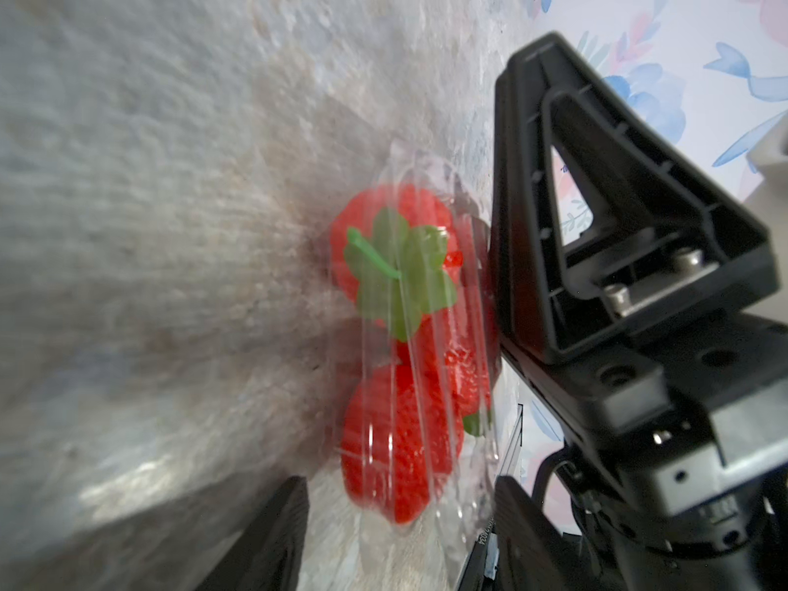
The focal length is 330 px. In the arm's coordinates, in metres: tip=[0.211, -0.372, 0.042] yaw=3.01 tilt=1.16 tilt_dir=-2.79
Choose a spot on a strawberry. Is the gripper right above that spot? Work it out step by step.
Strawberry: pixel (387, 454)
Where the gripper would land: (401, 488)
Error right in the image ~ -0.003 m
Error up in the image ~ 0.010 m
Image right, in the arm's axes = (cos(yaw), sin(yaw)) = (cos(3.01), sin(3.01)) = (-0.991, 0.131)
Image up, in the arm's axes = (-sin(yaw), cos(yaw)) = (-0.131, -0.991)
Move = error right * image right + error up * image up = -0.003 * (-0.991, 0.131) + 0.010 * (-0.131, -0.991) = (0.002, -0.010) m
Target = tip + move = (0.211, -0.372) + (0.002, -0.010) = (0.213, -0.382) m
Distance to move = sqrt(0.002**2 + (-0.010)**2) = 0.010 m
Lined up (within 0.02 m)? 0.010 < 0.02, so yes
